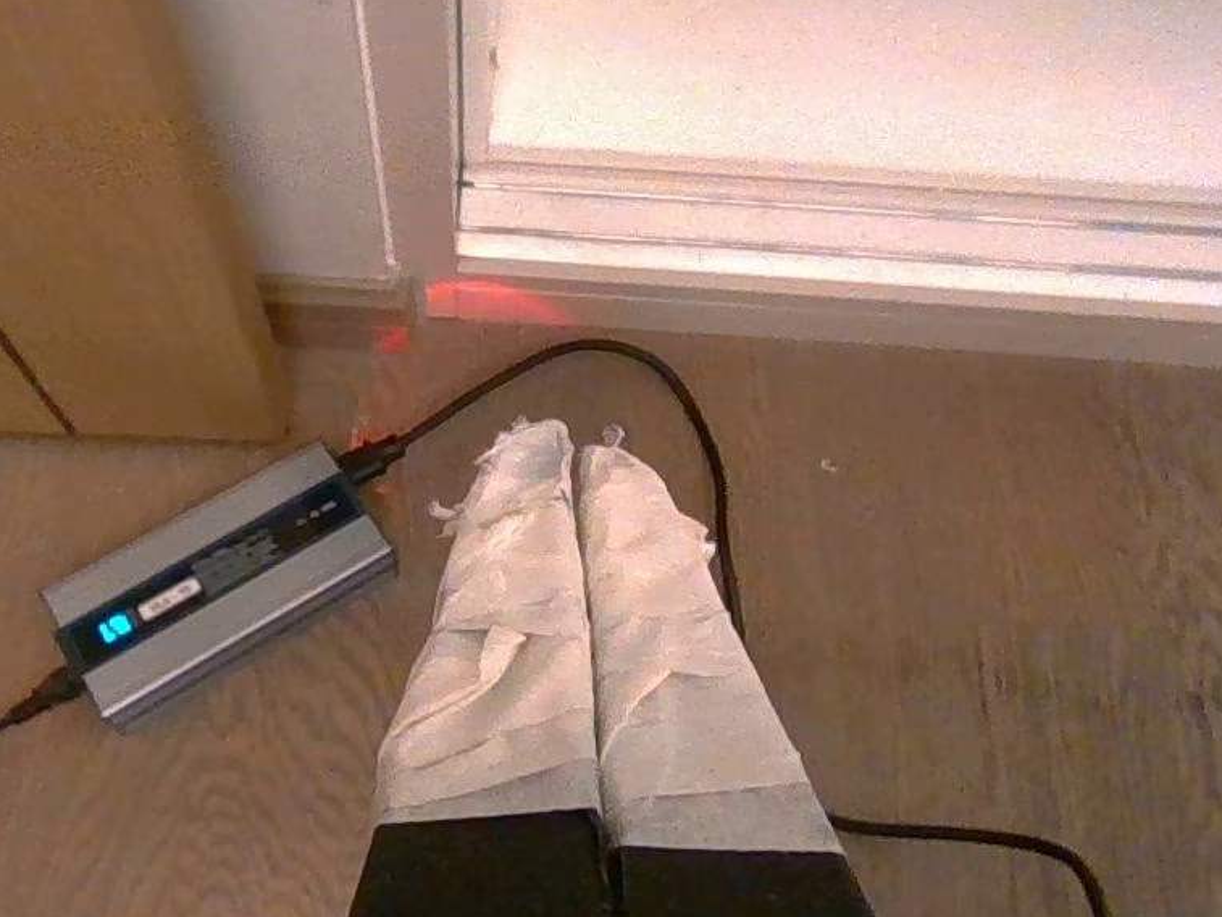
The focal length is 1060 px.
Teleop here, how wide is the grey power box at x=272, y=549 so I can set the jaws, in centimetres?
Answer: The grey power box at x=272, y=549: about 10.5 cm.
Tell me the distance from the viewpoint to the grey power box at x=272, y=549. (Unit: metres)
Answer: Around 0.714 m.
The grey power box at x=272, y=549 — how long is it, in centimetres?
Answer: It's 21.6 cm long.
